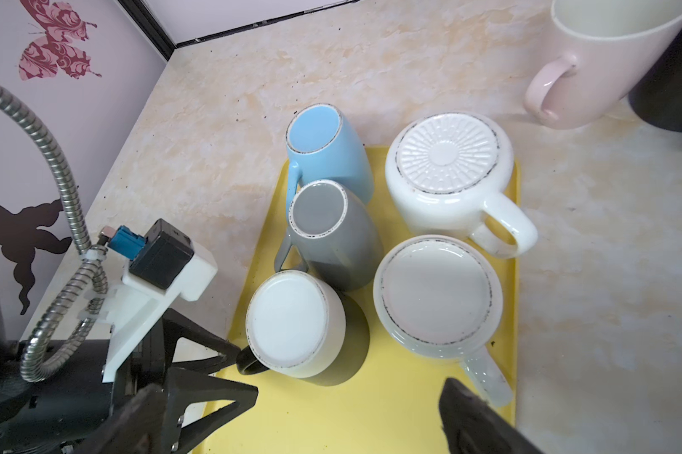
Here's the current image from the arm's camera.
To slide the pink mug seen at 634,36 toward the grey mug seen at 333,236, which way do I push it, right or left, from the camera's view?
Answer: left
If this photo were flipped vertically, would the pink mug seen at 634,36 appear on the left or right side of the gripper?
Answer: right
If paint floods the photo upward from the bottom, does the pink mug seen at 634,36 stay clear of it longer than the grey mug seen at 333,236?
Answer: yes
